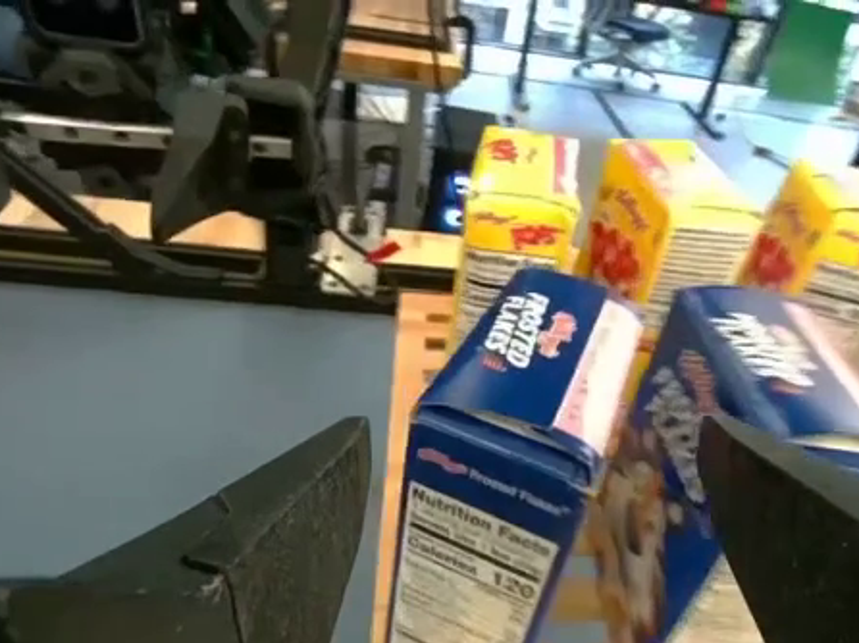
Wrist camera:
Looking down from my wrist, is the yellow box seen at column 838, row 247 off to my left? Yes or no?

no

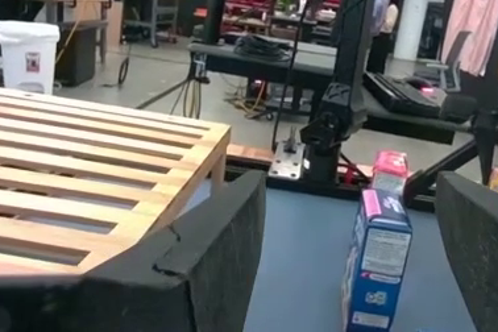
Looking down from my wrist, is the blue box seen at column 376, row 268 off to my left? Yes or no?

no

